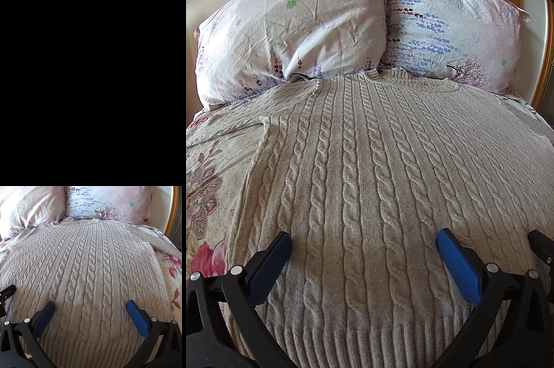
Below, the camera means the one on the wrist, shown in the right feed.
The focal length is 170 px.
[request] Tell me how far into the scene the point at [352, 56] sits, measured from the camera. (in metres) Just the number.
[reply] 0.29
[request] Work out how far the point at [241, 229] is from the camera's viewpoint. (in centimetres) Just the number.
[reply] 10
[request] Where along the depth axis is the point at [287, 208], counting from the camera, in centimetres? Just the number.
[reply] 12
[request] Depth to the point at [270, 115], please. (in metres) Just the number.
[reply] 0.20
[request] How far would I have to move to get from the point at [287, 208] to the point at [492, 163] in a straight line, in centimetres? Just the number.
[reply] 21
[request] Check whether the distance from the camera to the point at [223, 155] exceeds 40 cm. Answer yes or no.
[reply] No
